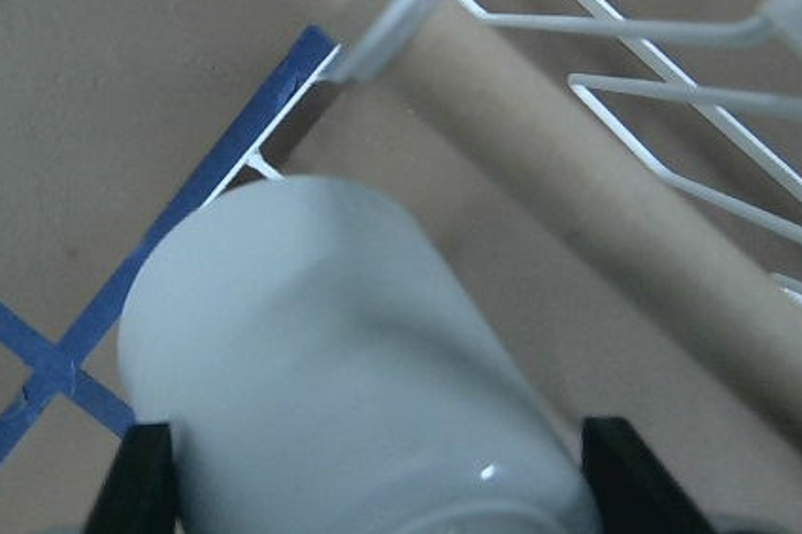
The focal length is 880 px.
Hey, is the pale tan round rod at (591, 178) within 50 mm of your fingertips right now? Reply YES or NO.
NO
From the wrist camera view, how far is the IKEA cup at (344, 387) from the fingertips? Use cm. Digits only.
3.2
